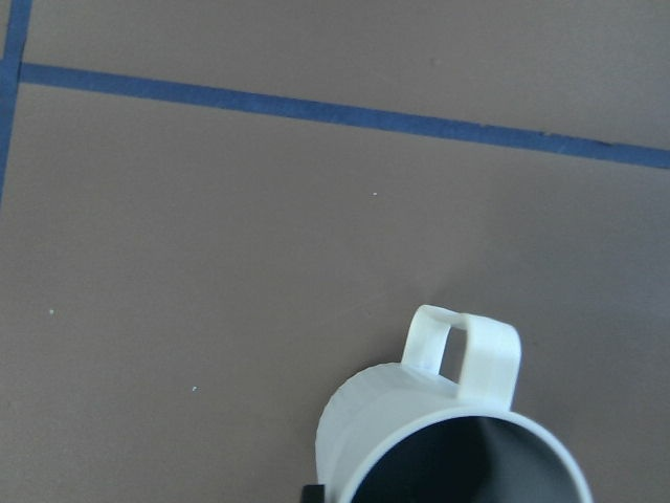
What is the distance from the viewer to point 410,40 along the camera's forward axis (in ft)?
0.80

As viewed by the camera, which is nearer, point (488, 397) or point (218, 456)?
point (488, 397)

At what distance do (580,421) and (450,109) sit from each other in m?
0.17

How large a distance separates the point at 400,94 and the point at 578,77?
9.2 centimetres

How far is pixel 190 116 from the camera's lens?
24.1cm

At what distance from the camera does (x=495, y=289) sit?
245 mm

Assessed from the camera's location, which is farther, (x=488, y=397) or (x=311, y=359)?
(x=311, y=359)

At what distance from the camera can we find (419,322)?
0.773ft

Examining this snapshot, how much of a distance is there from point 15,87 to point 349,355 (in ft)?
0.69

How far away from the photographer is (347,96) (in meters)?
0.24

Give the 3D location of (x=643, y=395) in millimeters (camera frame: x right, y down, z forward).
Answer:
(157, 72, 247)

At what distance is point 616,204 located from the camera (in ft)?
0.81

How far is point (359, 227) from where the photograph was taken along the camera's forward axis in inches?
9.56

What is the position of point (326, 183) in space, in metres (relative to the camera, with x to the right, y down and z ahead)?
(-0.005, -0.035, 0.243)

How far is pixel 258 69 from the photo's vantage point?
0.24 m

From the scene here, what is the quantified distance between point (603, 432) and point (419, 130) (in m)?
0.18

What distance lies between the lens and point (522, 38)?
0.811ft

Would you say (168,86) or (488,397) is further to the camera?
(168,86)

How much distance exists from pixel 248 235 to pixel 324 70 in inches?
3.56

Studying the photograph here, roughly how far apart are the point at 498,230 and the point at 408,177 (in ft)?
0.17

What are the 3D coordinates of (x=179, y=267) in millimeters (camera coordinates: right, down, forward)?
(-77, 7, 239)
